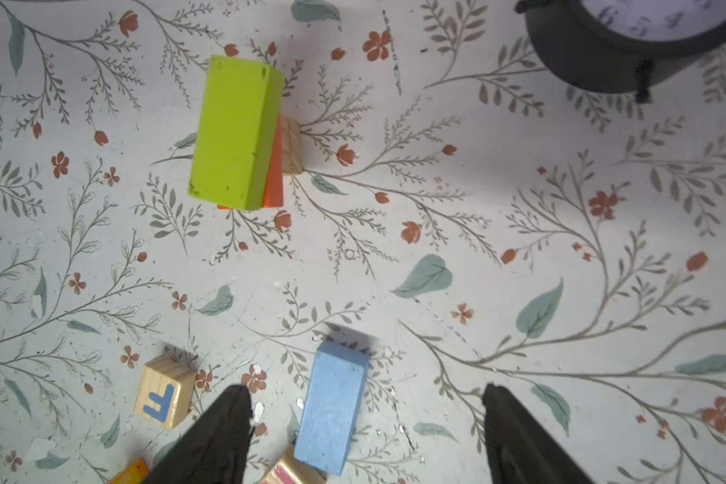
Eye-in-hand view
Prompt: If you push the green block at pixel (241, 104) sideways from its left side, as seen from the camera, does it move toward the gripper or away from the gripper?
Response: toward the gripper

Prompt: Treating the image as a 2D array with row 0 at the bottom, is the blue block at pixel (341, 364) in a lower-numbered row than the green block at pixel (241, 104)?
Response: yes

Prompt: Would swinging the camera right bring the green block at pixel (241, 104) closer to the middle of the image?
Response: no

